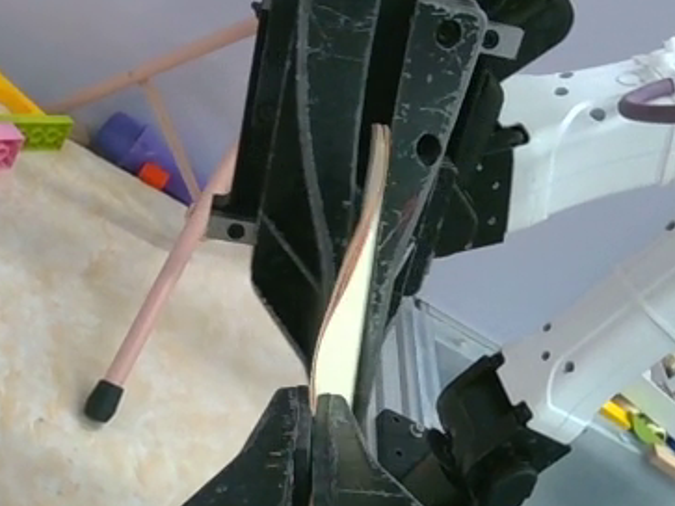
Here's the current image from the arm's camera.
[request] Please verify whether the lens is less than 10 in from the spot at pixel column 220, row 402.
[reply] no
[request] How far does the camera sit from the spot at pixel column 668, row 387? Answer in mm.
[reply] 1031
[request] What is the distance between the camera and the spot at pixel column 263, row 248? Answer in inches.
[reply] 10.5
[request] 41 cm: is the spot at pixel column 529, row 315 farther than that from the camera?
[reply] yes
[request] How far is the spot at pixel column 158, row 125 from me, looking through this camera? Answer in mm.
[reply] 718
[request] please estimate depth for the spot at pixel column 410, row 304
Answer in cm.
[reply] 89.0
